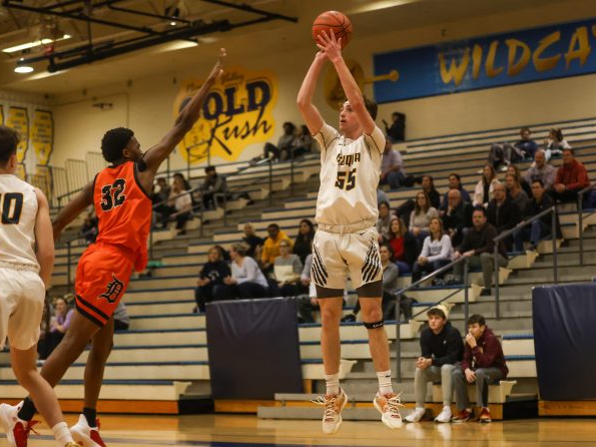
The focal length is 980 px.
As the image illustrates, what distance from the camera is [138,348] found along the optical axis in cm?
1509

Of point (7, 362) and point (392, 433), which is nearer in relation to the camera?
point (392, 433)

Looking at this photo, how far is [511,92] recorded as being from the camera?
70.3 feet

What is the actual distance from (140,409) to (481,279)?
16.5 feet

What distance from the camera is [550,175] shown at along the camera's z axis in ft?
50.8

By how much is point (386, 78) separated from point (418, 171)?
4142 mm

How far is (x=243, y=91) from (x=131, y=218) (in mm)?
19561

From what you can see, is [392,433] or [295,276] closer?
[392,433]

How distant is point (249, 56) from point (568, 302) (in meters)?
16.0

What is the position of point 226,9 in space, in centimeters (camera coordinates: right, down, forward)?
(-156, -471, 2155)

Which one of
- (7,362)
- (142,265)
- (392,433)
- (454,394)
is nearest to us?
(142,265)

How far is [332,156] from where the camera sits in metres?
6.91

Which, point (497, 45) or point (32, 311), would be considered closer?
point (32, 311)

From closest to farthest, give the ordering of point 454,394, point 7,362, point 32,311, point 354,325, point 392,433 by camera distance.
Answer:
point 32,311, point 392,433, point 454,394, point 354,325, point 7,362

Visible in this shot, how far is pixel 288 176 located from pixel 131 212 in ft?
51.5

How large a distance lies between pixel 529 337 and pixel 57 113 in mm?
20869

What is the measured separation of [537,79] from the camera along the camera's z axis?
69.3ft

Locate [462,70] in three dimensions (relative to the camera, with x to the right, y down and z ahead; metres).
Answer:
(3.70, -3.44, 22.07)

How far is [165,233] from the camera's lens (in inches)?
831

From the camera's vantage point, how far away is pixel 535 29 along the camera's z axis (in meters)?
21.1

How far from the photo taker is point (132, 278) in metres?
19.3

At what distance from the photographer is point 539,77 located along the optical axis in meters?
21.1

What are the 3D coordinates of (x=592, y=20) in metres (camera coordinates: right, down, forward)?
(6.14, -4.23, 20.39)
